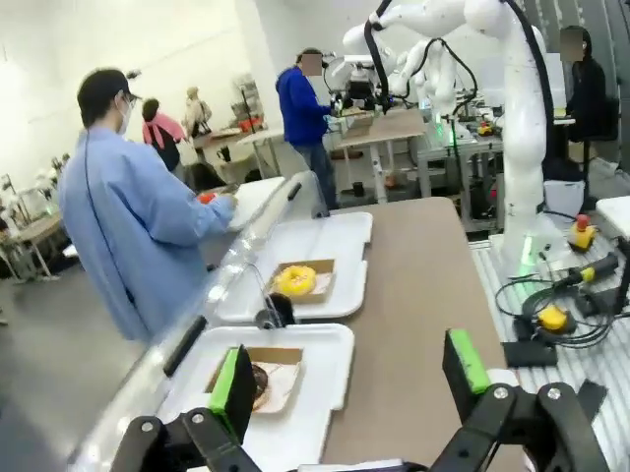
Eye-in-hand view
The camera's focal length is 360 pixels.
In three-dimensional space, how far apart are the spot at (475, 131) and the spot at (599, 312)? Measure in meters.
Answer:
2.05 meters
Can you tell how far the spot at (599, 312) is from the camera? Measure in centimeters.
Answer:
62 centimeters
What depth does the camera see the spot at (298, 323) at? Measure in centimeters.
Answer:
66 centimeters
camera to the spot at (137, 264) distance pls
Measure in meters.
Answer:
0.83 meters
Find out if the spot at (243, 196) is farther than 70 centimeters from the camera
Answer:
yep
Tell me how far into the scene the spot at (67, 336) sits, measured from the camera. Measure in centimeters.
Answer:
232 centimeters
